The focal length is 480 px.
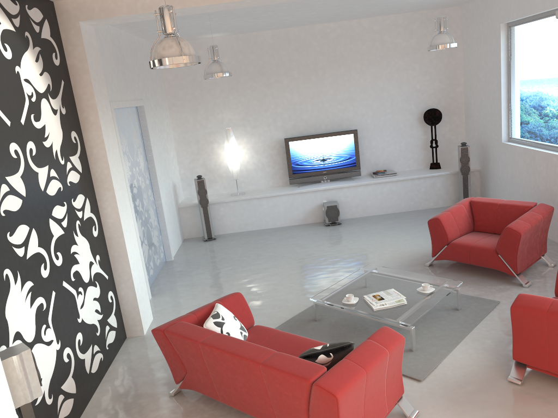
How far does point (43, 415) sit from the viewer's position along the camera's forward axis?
3.49 m

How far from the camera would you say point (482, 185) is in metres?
8.70

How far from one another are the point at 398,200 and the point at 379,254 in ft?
7.41

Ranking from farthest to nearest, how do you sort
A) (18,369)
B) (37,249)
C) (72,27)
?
(72,27)
(37,249)
(18,369)

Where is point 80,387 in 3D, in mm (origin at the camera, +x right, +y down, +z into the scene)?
(-1690, 1519, 4113)

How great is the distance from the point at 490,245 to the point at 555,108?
7.38ft

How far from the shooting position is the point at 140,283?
543 cm

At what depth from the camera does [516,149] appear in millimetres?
7287

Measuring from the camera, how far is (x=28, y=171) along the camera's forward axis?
12.1ft

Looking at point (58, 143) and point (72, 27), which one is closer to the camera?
point (58, 143)

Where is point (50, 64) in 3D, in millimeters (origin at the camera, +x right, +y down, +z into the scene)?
(-2037, -1292, 4317)

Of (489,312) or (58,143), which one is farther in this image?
(489,312)

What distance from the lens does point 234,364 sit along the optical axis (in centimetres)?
334

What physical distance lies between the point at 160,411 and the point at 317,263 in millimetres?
3370

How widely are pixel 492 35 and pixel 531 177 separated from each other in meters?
2.40

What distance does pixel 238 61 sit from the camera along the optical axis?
8.80 m

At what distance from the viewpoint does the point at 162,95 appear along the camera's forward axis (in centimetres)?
859

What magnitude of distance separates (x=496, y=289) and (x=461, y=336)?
1.14m

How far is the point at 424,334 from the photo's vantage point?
15.2 feet

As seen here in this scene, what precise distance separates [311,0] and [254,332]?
4262 millimetres

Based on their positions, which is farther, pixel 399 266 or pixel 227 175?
pixel 227 175

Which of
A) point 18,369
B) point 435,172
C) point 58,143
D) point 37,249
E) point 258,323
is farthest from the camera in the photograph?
point 435,172

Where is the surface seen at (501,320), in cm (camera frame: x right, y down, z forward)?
(217, 109, 472)
